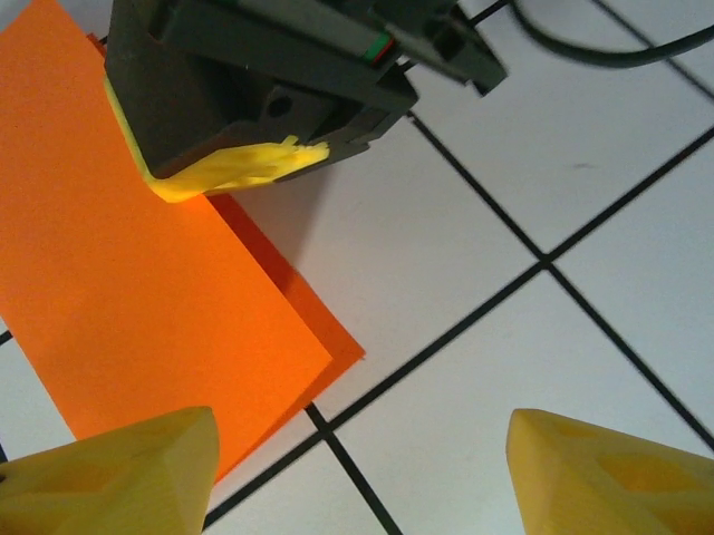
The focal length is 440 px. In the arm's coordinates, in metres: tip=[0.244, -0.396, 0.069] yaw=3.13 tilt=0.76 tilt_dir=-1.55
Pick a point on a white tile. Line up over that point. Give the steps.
White tile: at (427, 445)
Going straight down, the gripper lands at: (365, 422)
Error right in the picture ≈ 0.021 m
Error up in the picture ≈ -0.007 m
Picture right, in the arm's axes = (cos(yaw), sin(yaw)) = (cos(3.13), sin(3.13)) = (-1.000, 0.012)
Picture up, in the arm's axes = (-sin(yaw), cos(yaw)) = (-0.012, -1.000)
Move = error right × picture right + error up × picture up = 0.021 × (-1.000, 0.012) + (-0.007) × (-0.012, -1.000) = (-0.021, 0.007) m
Target = tip + move = (0.244, -0.396) + (-0.021, 0.007) = (0.223, -0.389) m
Distance to move = √((-0.021)² + 0.007²) = 0.022 m
Already lined up (within 0.02 m)? 0.022 ≥ 0.02, so no
